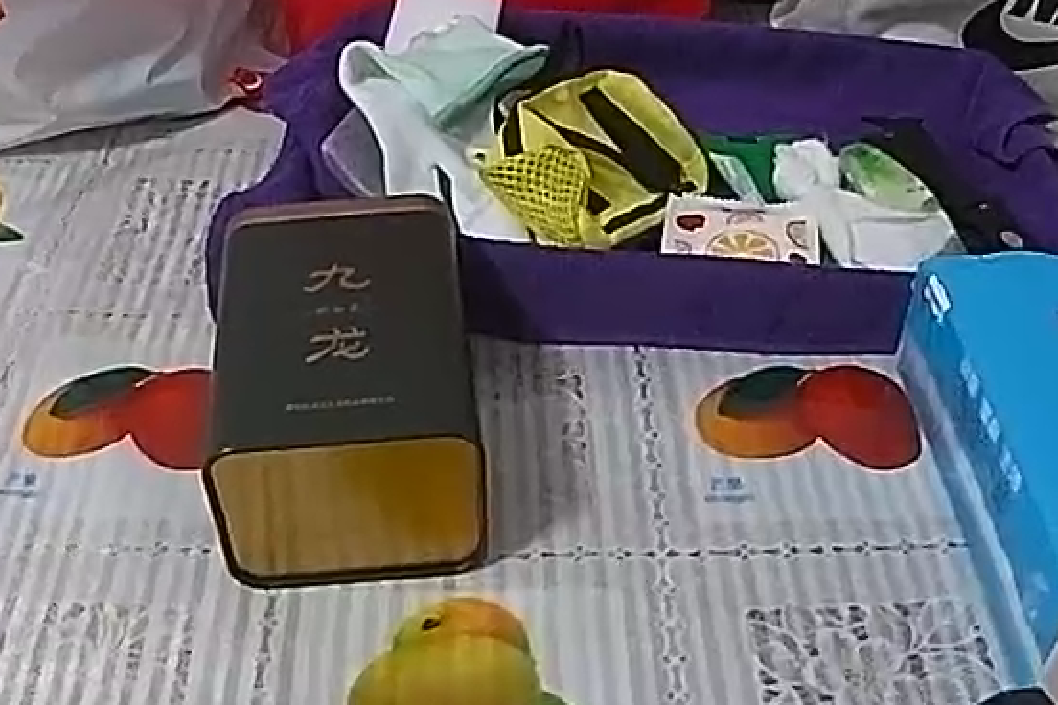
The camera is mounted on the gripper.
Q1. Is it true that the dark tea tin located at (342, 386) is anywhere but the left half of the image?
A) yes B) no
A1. B

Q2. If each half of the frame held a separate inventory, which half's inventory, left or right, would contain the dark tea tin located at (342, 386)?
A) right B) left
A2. B

